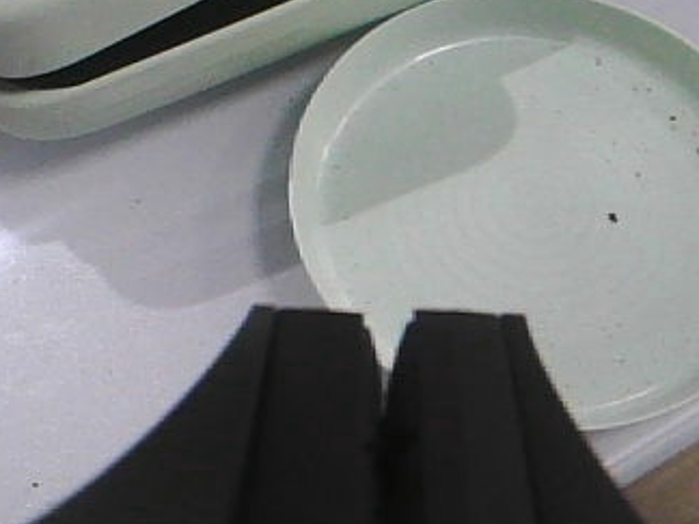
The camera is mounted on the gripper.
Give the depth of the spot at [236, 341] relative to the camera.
10.8 centimeters.
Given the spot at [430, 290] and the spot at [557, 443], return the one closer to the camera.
That's the spot at [557, 443].
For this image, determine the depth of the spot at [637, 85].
42.3 centimeters or so.
